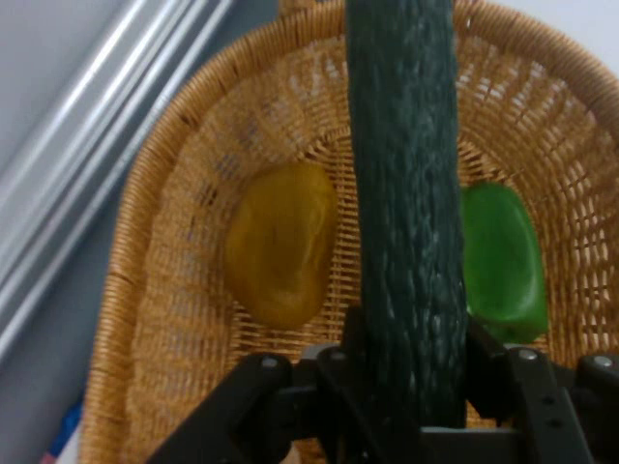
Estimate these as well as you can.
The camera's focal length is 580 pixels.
**Question:** From the camera, how far is the yellow-brown potato? A rough figure will do.
**Answer:** 289 millimeters

**Question:** Does the yellow-brown potato fit in 87 millimeters of space side to side? Return a boolean.
**Answer:** True

